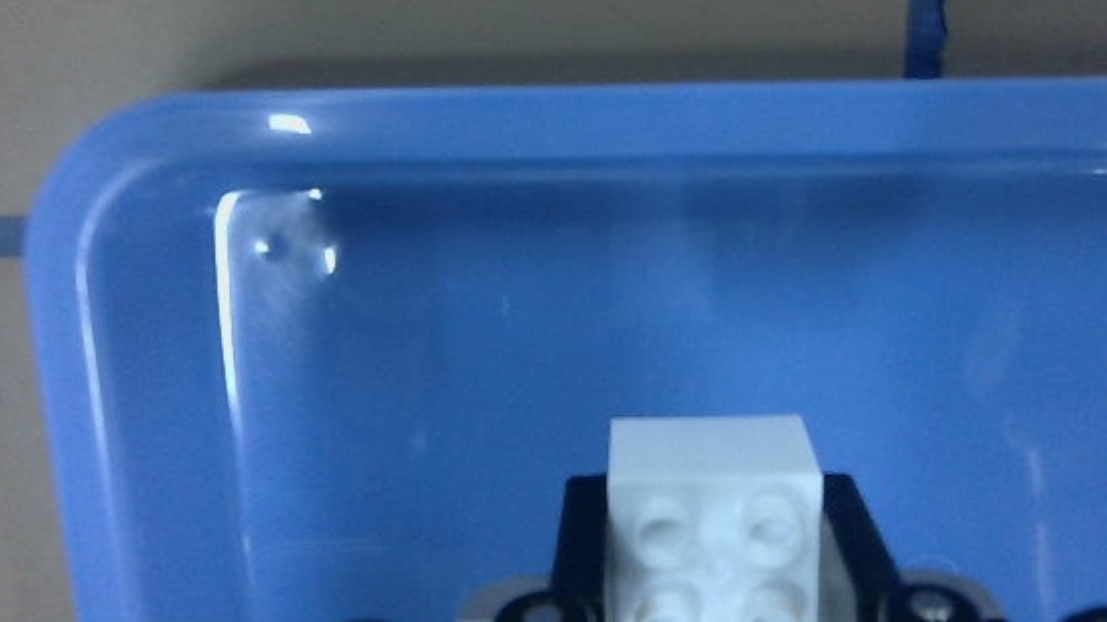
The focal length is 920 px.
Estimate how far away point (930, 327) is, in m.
0.209
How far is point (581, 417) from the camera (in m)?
0.211
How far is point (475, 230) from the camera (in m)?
0.200
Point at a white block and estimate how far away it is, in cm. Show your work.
Pixel: (713, 495)
Edges: (611, 540), (818, 540)
Size in pixels = 818 − 611 = 207 px
True size ≈ 3.1 cm
Distance from the camera = focal length × true size / size in pixels = 920 × 3.1 / 207 = 13.8 cm
